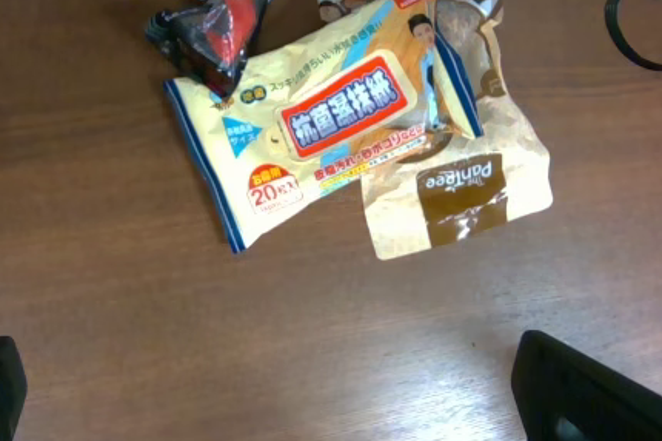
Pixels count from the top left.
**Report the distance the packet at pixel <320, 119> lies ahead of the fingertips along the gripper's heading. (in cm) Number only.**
27.2

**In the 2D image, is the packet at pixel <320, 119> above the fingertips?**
yes

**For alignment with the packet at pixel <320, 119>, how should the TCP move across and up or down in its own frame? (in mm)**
right by 35, down by 44

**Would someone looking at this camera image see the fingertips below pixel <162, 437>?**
no

